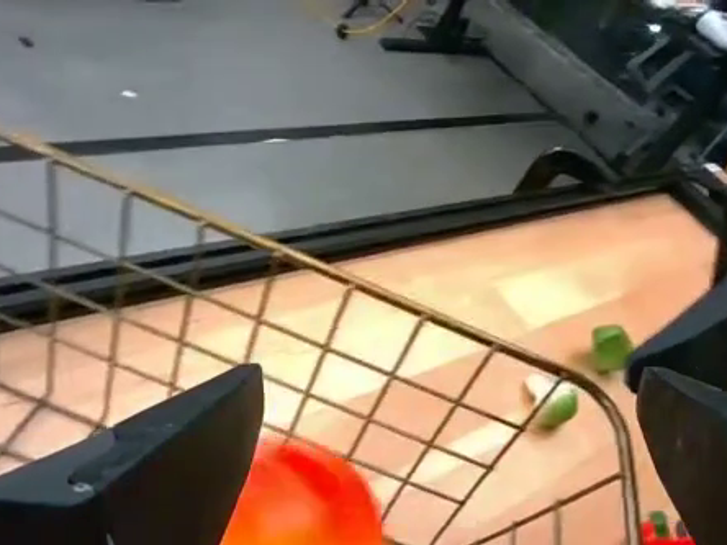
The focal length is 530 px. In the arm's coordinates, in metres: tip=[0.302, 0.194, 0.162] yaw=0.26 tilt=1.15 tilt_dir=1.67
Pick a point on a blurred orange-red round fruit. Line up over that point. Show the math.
Blurred orange-red round fruit: pixel (293, 516)
Where the gripper would land: (329, 535)
Error right in the picture ≈ -0.011 m
Error up in the picture ≈ 0.004 m
Picture right, in the arm's axes = (cos(yaw), sin(yaw)) = (cos(0.26), sin(0.26)) = (0.966, 0.257)
Picture up, in the arm's axes = (-sin(yaw), cos(yaw)) = (-0.257, 0.966)
Move = error right · picture right + error up · picture up = -0.011 · (0.966, 0.257) + 0.004 · (-0.257, 0.966) = (-0.012, 0.001) m
Goal = tip + move = (0.302, 0.194) + (-0.012, 0.001) = (0.290, 0.195) m
Length of the move = √((-0.012)² + 0.001²) = 0.012 m
Lined up already (within 0.02 m)? 0.012 < 0.02, so yes
